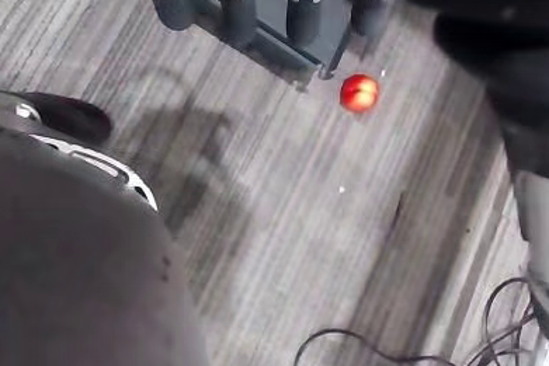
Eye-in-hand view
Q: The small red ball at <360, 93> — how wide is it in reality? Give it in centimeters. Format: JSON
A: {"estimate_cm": 5.9}
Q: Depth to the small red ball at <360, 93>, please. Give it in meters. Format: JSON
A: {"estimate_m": 0.668}
